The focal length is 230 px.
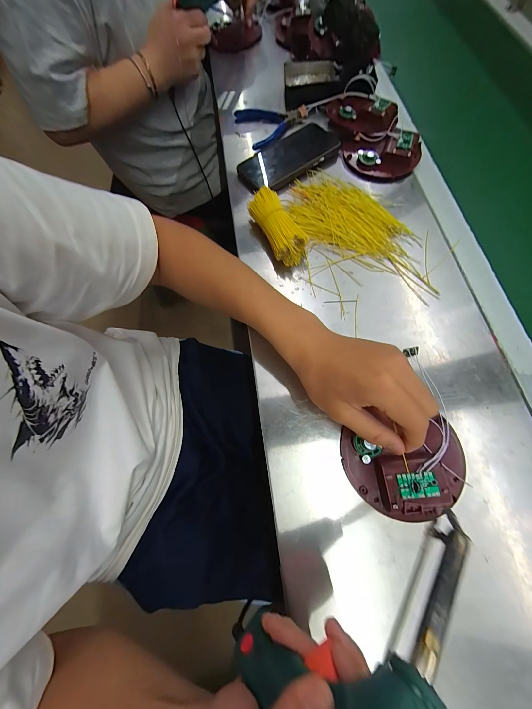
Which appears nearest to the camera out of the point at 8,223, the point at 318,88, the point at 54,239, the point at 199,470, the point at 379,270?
the point at 8,223

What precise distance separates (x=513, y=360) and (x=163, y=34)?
0.726m

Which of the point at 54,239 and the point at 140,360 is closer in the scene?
the point at 54,239

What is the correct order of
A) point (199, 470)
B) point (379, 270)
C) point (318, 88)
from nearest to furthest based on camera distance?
point (379, 270)
point (199, 470)
point (318, 88)

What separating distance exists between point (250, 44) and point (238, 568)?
0.999 meters

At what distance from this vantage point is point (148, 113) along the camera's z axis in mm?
505

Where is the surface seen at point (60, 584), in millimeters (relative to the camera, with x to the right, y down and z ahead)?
(-187, 210, 214)

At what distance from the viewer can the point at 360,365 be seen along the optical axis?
0.595 feet

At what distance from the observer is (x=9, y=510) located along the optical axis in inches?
6.82

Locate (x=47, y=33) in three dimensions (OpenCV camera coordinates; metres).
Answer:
(-0.324, -0.475, 0.347)

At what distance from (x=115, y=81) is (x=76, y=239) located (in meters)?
0.510

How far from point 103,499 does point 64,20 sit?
0.673 metres

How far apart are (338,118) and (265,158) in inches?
5.58

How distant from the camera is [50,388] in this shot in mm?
192

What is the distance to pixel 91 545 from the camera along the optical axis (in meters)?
0.246

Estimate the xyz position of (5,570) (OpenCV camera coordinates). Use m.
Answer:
(-0.193, 0.160, 0.174)

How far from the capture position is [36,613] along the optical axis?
0.643 ft

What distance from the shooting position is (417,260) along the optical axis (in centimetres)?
32.5

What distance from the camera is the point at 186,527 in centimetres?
33.8

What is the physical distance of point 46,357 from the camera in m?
0.189

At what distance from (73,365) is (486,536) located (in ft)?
1.386

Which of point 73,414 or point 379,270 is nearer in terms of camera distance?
point 73,414

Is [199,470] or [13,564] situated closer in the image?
[13,564]
